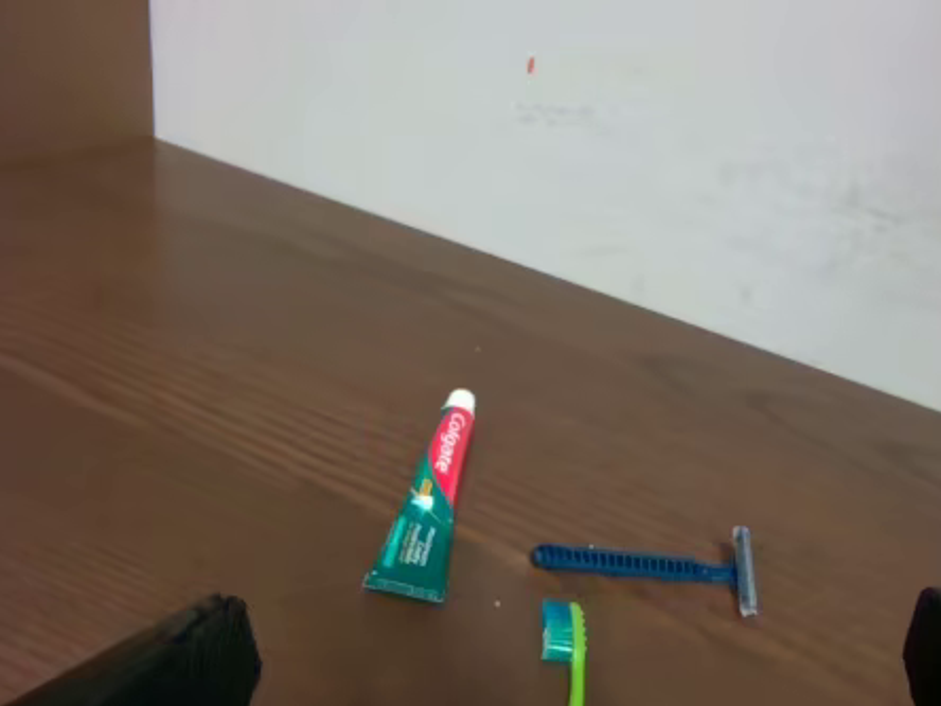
(1) How far must I translate sideways so my jaws align with the toothpaste tube, in centimetres? Round it. Write numbers in words.
Solution: Left by seven centimetres.
(2) Find: distance between gripper tips and the blue ribbed handle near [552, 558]. (Unit: centimetres) Round it. Write numbers in words.
Solution: Twenty-four centimetres.
(3) Teleop check — nudging the hand 7.9 centimetres forward, would it still be short of the toothpaste tube? (Y/N)
Solution: Y.
